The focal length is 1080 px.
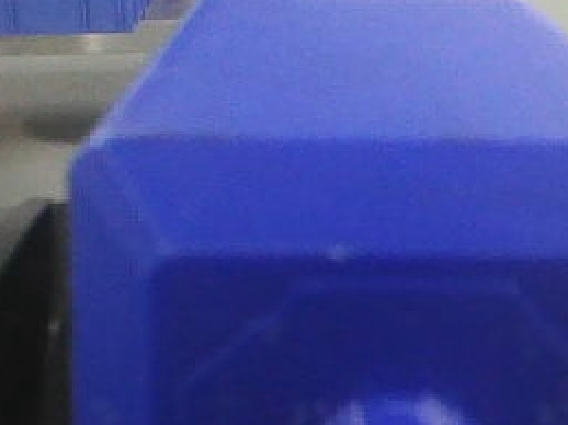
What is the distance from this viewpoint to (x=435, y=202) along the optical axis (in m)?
0.073

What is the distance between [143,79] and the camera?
0.295 ft

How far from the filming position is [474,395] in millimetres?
73

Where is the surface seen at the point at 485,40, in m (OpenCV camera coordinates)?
(0.019, -0.016, 0.101)

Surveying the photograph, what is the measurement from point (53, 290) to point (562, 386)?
0.166 feet

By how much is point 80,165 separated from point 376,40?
35 millimetres

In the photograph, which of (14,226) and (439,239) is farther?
(14,226)

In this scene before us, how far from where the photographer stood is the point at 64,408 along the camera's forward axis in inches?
3.86

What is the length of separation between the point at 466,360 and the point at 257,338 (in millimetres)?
13

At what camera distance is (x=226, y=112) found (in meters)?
0.082

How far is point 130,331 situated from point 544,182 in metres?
0.029

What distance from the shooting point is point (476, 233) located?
7.1 centimetres

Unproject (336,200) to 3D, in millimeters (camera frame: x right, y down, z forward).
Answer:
(3, -1, 73)

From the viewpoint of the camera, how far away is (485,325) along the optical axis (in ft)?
0.233

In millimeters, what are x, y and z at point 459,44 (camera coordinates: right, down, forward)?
(16, -15, 99)

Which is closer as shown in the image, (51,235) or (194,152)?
(194,152)

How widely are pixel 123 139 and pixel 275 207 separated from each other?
1.3cm

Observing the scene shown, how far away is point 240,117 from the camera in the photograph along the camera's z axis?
0.080 m

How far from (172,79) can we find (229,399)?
0.092 ft

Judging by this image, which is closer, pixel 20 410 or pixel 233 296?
pixel 233 296

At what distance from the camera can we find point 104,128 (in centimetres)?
8.0
